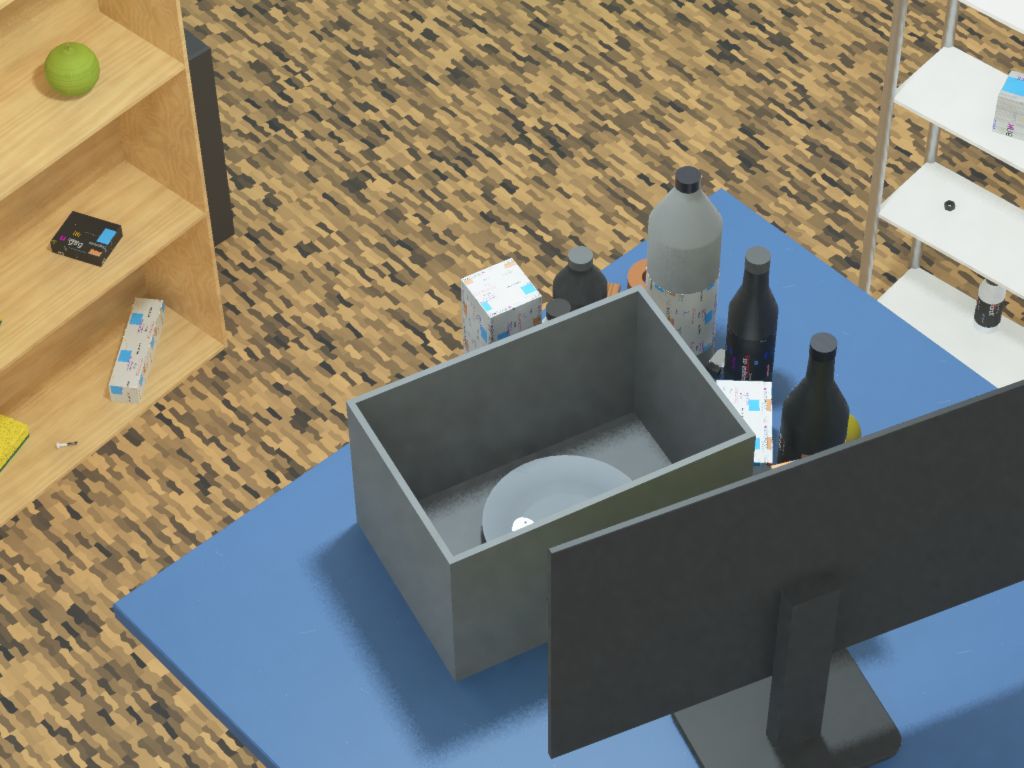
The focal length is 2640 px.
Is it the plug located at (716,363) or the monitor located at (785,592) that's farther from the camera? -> The plug.
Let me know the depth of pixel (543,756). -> 291 centimeters.
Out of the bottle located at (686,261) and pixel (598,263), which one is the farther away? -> Pixel (598,263).
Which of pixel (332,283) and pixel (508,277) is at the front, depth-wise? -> Pixel (508,277).
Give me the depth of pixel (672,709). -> 280 centimeters.
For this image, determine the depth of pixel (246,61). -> 483 centimeters.
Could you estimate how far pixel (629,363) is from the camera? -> 316 centimeters.
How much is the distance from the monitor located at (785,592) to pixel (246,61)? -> 239 centimeters.
